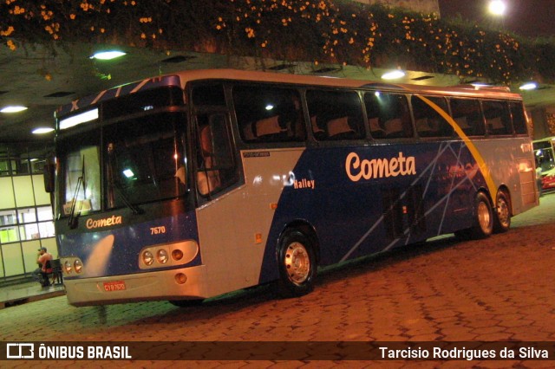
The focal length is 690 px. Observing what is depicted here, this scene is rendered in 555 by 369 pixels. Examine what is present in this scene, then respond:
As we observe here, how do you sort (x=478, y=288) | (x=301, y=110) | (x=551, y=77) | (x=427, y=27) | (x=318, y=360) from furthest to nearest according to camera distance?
(x=551, y=77), (x=427, y=27), (x=301, y=110), (x=478, y=288), (x=318, y=360)

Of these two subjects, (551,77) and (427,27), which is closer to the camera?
(427,27)

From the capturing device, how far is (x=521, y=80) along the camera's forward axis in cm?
2747

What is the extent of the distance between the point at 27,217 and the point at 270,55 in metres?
14.3

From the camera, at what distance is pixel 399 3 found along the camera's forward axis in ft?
93.7

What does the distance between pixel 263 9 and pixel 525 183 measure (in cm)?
872

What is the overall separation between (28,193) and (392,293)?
2024 cm

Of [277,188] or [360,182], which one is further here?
[360,182]

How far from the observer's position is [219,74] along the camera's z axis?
10266 mm

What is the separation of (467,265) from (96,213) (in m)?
6.53

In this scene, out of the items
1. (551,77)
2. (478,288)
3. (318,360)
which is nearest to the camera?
(318,360)

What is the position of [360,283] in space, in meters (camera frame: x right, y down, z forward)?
(1.42, 1.70, 11.80)

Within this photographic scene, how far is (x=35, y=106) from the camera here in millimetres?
18453

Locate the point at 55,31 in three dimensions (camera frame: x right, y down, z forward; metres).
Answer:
(-3.93, -2.70, 12.20)

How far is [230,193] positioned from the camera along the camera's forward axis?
9.86 meters

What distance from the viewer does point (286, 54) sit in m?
17.2

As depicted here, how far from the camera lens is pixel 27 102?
1741 cm

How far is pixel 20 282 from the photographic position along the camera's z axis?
26.0 meters

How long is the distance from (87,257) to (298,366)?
15.1 feet

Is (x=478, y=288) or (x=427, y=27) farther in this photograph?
(x=427, y=27)

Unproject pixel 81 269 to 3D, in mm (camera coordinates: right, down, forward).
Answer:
(-2844, 1242, 10047)

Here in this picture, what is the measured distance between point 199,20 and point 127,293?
24.5 feet

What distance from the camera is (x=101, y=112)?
10.0 meters
